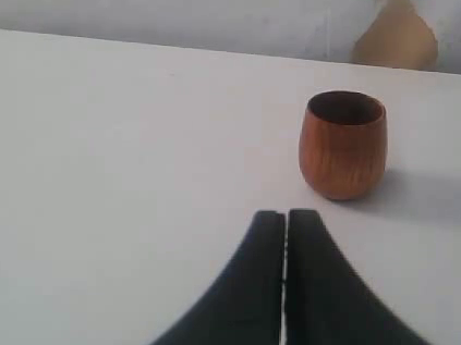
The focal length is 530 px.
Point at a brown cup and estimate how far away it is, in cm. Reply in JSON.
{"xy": [342, 147], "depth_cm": 42.4}
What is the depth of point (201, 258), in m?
0.39
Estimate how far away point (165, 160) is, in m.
0.51
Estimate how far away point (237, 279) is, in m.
0.09
